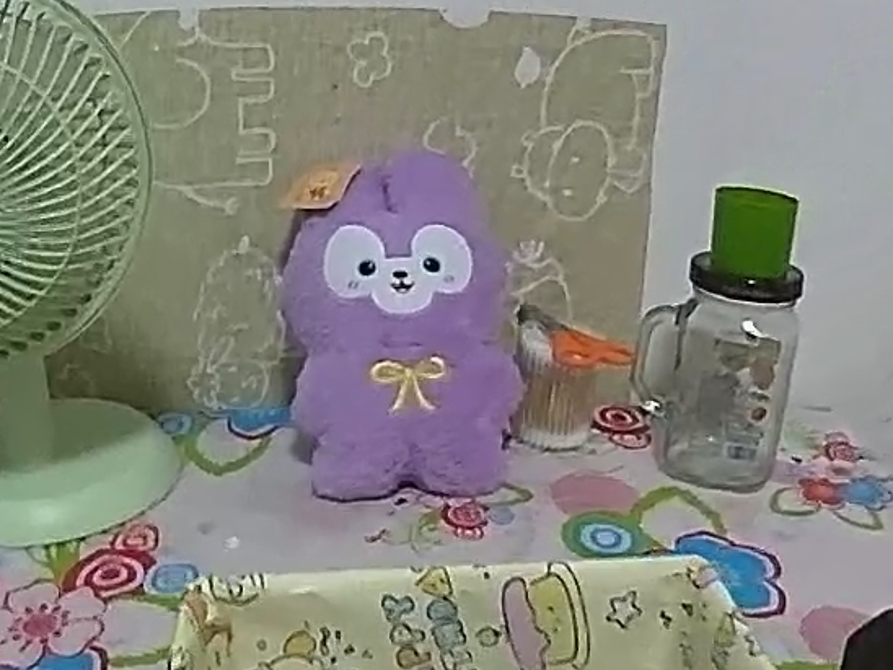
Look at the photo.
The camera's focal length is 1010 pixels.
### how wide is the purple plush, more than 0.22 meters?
No.

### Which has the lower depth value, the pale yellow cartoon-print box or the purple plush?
The pale yellow cartoon-print box.

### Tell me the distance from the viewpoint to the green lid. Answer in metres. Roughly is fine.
0.56 meters.

